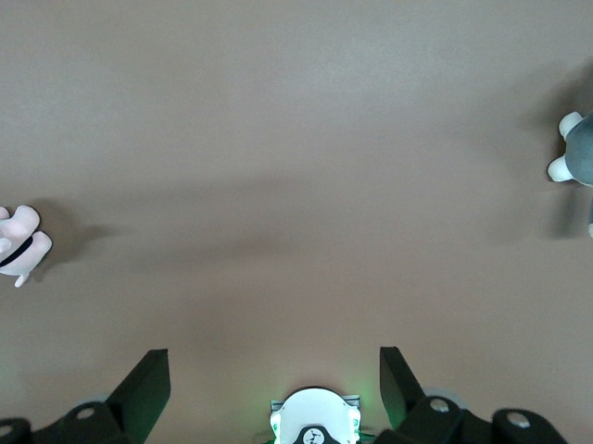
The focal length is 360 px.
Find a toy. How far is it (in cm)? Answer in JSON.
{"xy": [23, 247], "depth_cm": 59.9}
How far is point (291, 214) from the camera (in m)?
0.630
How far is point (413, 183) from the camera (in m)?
0.610
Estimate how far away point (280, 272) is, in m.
0.662
